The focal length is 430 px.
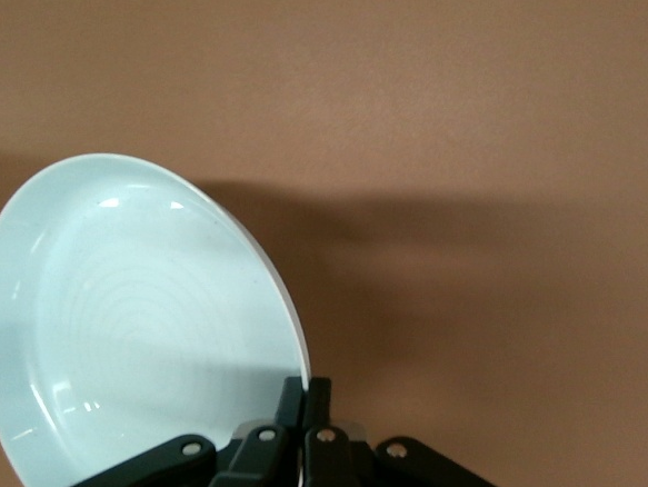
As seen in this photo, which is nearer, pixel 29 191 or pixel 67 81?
pixel 29 191

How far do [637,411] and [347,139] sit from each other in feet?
0.821

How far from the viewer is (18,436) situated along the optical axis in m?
0.207

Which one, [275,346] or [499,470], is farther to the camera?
[499,470]

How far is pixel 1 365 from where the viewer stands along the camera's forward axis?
20.9 centimetres

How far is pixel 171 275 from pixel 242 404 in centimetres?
6.3

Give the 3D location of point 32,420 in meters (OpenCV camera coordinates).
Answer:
(-0.142, 0.087, 0.212)

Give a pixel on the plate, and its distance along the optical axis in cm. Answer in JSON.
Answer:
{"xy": [136, 324], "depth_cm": 19.8}

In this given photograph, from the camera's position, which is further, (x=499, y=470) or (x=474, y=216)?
(x=499, y=470)

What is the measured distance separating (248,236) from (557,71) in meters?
0.200

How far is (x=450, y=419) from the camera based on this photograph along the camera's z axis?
0.281 m

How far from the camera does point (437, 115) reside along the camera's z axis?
249mm

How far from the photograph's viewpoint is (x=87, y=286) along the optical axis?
202mm

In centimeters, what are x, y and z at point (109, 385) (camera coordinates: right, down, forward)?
(-10.3, 6.8, 20.8)

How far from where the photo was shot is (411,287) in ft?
0.885

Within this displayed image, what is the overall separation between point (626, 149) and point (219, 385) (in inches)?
9.87

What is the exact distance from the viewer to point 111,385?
0.207 meters

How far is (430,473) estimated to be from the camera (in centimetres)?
9.9
